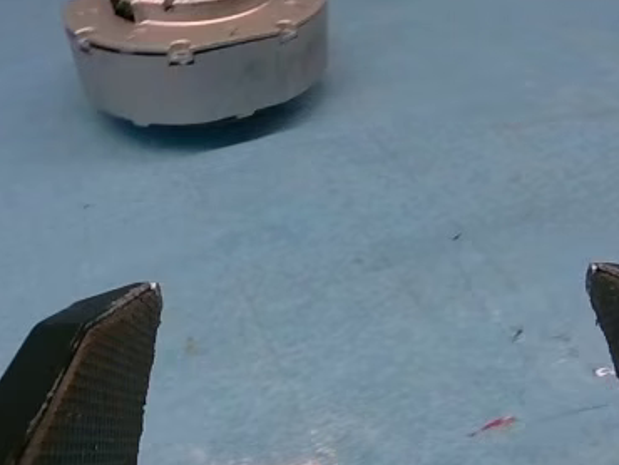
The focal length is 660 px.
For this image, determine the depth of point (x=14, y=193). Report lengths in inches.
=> It's 10.7 in away.
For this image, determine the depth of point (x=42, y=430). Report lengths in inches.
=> It's 2.6 in away.
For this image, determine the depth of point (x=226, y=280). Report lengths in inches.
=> It's 9.0 in away.
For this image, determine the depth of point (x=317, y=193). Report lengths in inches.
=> It's 10.1 in away.
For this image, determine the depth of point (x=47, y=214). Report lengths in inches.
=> It's 10.2 in away.
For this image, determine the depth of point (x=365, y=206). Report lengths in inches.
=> It's 9.9 in away.
